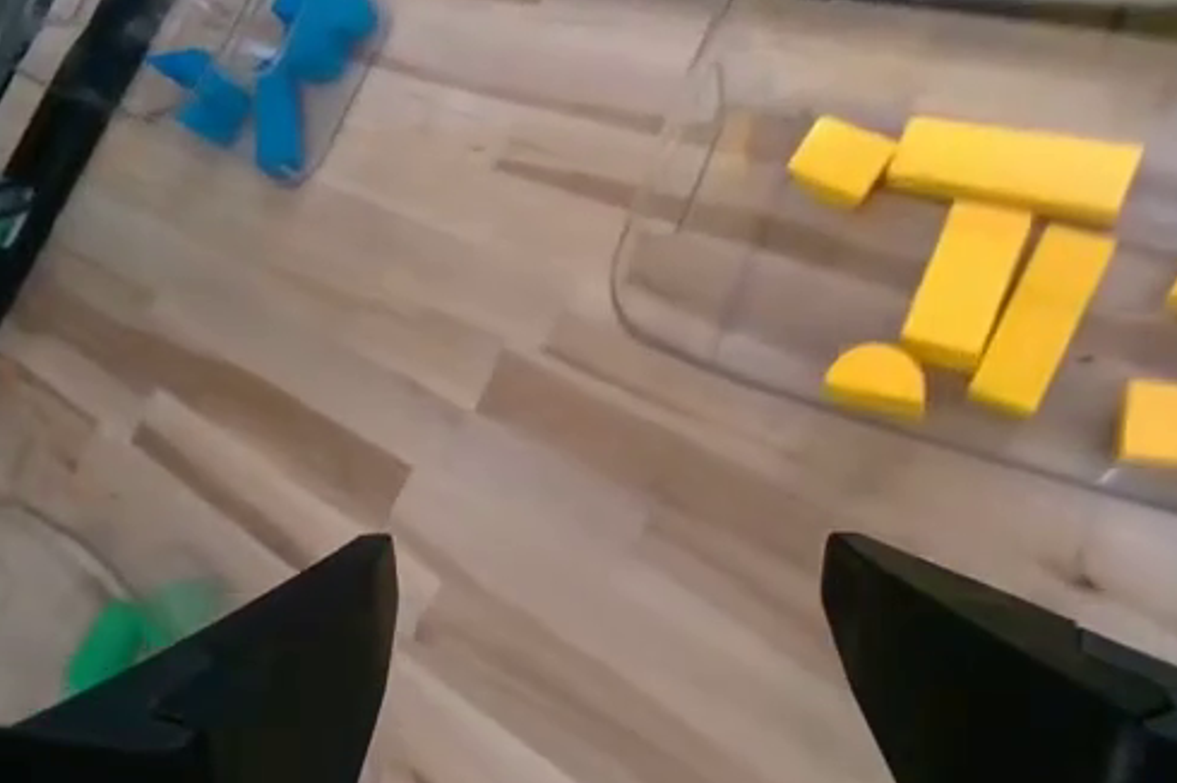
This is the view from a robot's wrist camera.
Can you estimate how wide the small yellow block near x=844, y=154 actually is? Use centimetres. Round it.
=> I'd estimate 4 centimetres.
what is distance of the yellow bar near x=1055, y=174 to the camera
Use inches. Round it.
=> That's 13 inches.
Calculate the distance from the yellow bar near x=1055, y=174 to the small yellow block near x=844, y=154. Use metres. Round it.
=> ~0.08 metres
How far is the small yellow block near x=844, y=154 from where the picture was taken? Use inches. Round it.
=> The depth is 14 inches.
